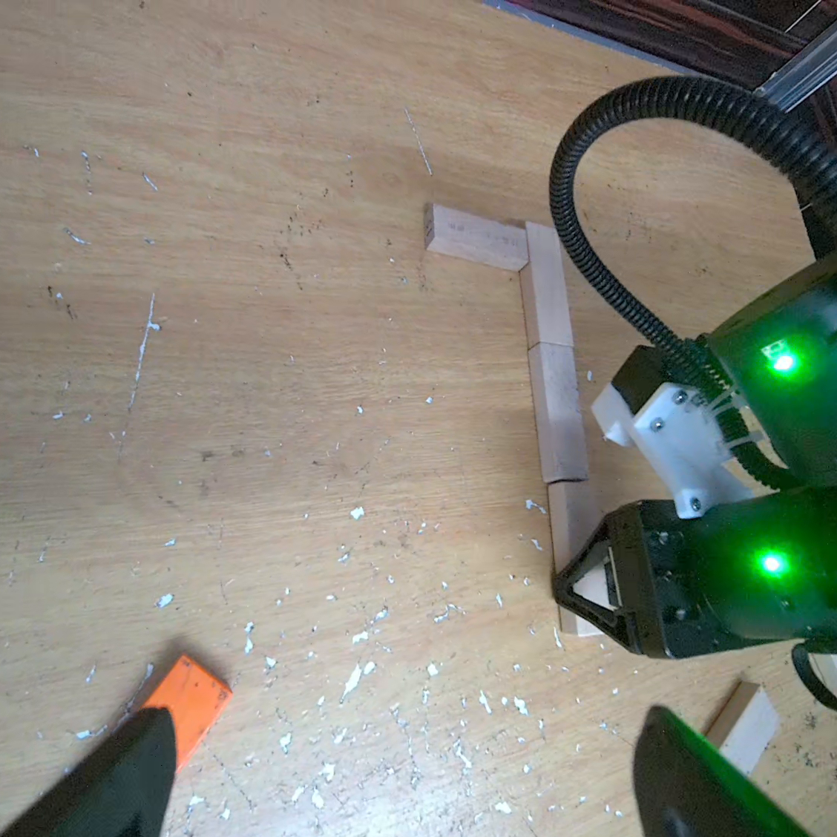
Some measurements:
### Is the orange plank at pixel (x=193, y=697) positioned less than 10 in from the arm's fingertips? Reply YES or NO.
YES

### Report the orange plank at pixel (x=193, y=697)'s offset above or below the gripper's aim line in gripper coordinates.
down by 4.0 in

